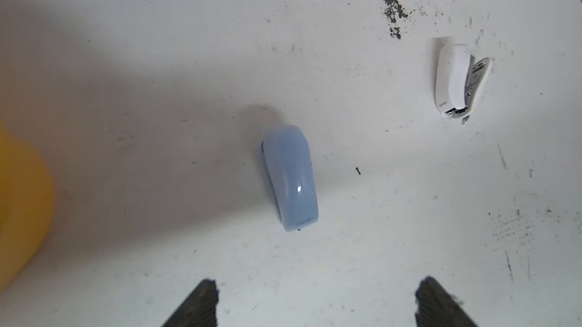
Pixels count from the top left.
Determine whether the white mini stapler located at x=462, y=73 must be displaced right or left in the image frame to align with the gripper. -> left
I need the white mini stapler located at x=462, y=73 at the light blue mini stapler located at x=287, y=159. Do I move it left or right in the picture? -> left
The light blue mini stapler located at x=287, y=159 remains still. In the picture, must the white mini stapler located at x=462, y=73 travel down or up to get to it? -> down
